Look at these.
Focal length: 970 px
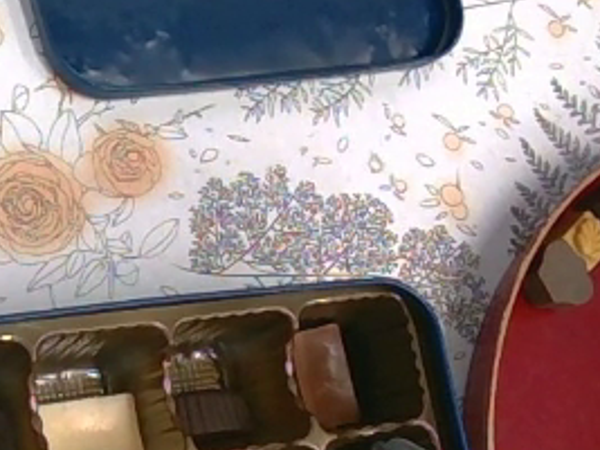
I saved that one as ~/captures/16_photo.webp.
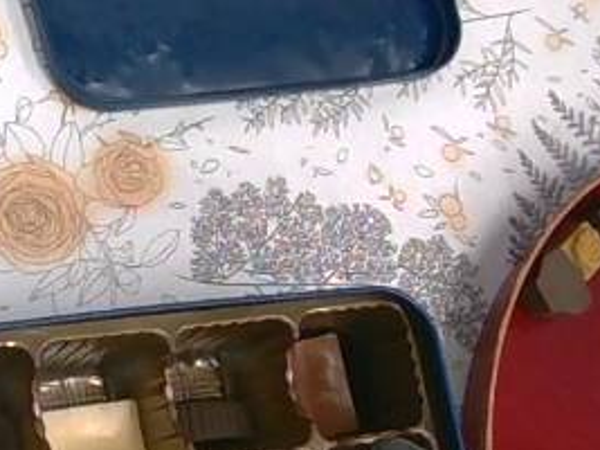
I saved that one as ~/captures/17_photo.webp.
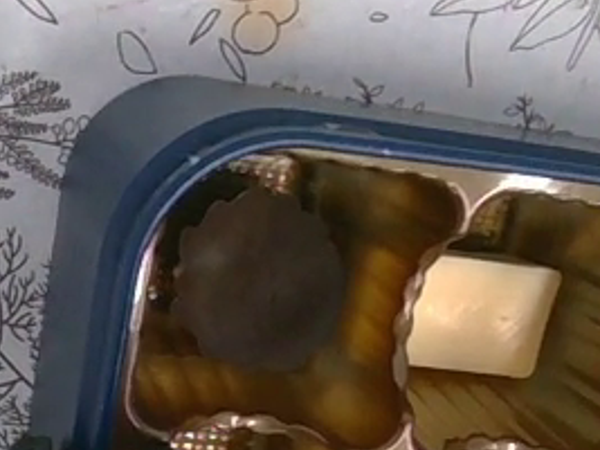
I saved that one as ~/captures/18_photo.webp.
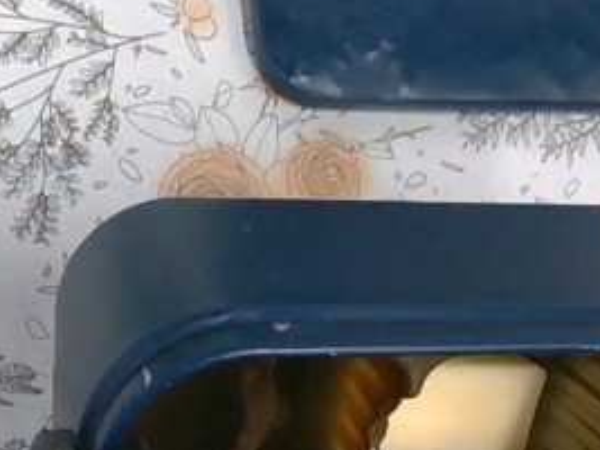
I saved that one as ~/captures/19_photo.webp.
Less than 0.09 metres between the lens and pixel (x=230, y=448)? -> no
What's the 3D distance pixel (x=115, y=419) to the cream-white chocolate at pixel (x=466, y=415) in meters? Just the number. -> 0.084
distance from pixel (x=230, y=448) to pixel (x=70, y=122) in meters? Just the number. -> 0.185
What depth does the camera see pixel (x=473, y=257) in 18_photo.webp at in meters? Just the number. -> 0.177
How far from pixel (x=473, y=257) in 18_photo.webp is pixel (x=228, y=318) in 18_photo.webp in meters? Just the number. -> 0.046
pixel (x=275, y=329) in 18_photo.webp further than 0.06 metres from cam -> yes
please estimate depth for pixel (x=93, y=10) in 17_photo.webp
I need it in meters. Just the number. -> 0.371
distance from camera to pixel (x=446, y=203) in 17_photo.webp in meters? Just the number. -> 0.425
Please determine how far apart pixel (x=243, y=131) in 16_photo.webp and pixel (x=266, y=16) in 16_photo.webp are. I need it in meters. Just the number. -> 0.051
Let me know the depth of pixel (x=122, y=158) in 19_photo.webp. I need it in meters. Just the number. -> 0.326
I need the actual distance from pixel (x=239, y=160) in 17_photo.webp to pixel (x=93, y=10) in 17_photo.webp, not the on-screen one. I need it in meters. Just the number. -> 0.080
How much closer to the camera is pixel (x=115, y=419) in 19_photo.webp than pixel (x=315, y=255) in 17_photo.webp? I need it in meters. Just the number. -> 0.267
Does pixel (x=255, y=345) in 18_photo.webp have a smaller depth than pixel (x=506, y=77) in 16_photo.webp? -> yes
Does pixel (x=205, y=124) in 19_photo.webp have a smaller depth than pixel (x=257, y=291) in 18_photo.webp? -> no
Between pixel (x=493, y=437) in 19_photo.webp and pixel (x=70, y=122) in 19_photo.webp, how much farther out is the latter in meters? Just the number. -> 0.136
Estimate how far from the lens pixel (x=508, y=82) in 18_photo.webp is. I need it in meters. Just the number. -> 0.194
